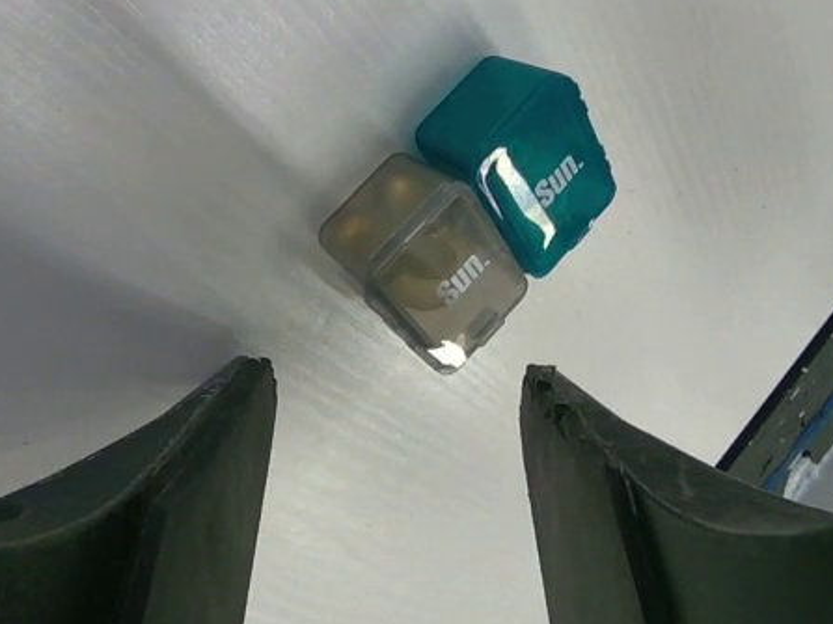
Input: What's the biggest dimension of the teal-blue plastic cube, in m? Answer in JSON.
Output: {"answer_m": 0.041}
